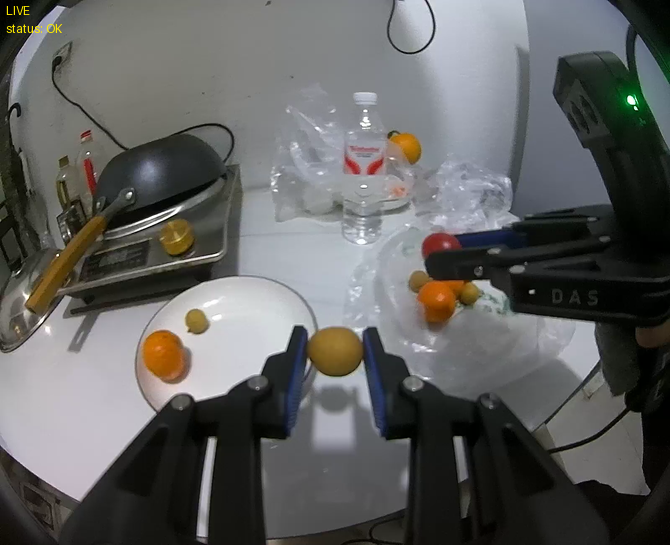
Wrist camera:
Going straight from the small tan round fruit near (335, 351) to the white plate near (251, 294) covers 0.186 metres.
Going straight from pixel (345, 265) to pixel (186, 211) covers 0.245 metres.
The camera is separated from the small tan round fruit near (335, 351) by 0.108 metres.
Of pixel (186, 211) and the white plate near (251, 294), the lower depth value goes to the white plate near (251, 294).
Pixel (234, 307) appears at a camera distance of 0.264 metres.
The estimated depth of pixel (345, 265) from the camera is 0.351 metres.
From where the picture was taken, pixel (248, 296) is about 0.269 metres away.
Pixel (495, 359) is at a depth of 0.210 metres.
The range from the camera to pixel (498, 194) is 0.340 metres.
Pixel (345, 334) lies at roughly 0.114 metres from the camera.
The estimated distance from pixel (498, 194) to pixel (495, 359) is 0.270 metres.
